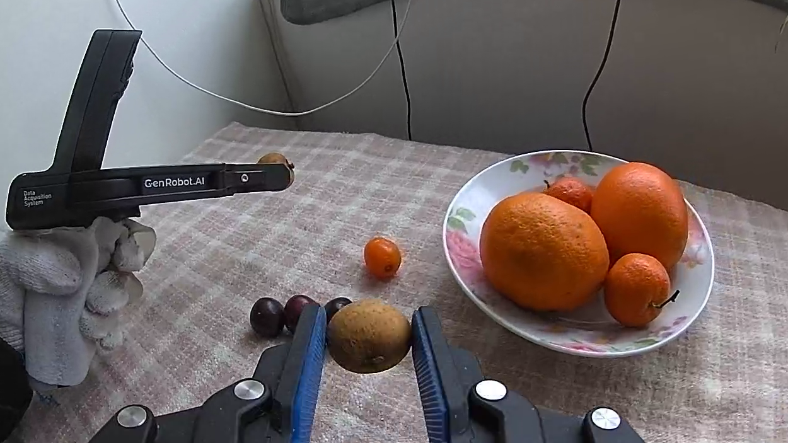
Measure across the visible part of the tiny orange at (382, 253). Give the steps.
Actual size ≈ 2.8 cm
Edges: (382, 237), (382, 279)
Size in pixels = 279 − 237 = 42 px
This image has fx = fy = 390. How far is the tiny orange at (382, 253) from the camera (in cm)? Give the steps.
Distance from the camera = focal length × actual size ÷ size in pixels = 390 × 2.8 ÷ 42 = 26.0 cm
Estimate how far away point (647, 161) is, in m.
0.374
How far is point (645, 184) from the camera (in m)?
0.174
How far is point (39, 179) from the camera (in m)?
0.142
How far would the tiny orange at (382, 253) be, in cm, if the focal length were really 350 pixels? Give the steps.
Distance from the camera = focal length × actual size ÷ size in pixels = 350 × 2.8 ÷ 42 = 23.3 cm
